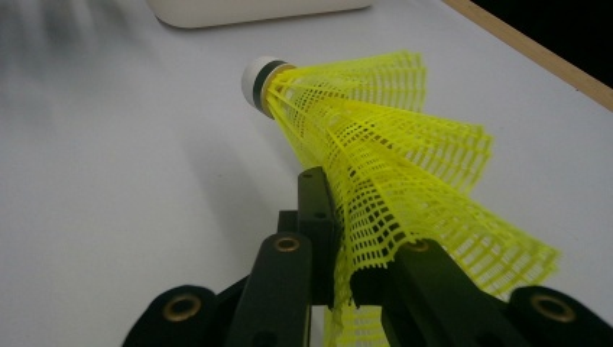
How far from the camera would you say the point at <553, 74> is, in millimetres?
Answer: 323 millimetres
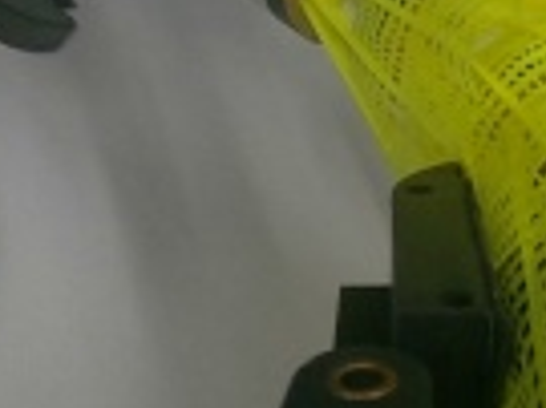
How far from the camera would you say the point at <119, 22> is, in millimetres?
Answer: 213 millimetres
